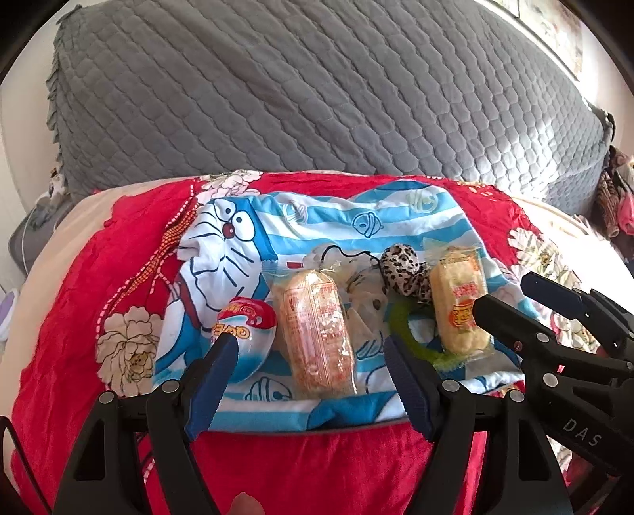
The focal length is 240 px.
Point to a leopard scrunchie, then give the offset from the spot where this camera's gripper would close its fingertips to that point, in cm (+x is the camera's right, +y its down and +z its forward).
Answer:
[404,265], offset (8.4, -4.0, 8.5)

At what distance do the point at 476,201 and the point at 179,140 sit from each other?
0.572m

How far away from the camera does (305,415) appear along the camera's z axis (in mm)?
132

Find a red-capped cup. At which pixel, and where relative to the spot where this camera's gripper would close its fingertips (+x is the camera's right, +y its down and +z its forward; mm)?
(245, 336), offset (-45, 9, 26)

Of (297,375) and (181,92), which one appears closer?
(297,375)

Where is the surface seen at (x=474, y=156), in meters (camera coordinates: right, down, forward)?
(0.396, -0.282, 0.457)

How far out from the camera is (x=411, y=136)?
16.95 inches

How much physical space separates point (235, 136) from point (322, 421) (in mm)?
472

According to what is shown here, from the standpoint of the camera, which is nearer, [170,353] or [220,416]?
[220,416]

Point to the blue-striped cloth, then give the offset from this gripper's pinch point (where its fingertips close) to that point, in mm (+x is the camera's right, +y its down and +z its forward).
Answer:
[348, 226], offset (40, -86, 141)

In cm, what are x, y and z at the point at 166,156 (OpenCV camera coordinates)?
(-30.2, -23.7, 39.7)

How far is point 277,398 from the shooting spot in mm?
158

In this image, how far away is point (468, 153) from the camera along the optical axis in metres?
0.451

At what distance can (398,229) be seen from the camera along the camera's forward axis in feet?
0.877

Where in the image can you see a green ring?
[409, 338]

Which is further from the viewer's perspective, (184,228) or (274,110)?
(274,110)

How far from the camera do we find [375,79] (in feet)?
1.155

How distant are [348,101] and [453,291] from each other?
40.8 centimetres

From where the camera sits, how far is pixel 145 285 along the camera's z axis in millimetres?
222

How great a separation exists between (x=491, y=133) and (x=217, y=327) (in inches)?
27.13

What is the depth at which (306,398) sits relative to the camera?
0.489 feet
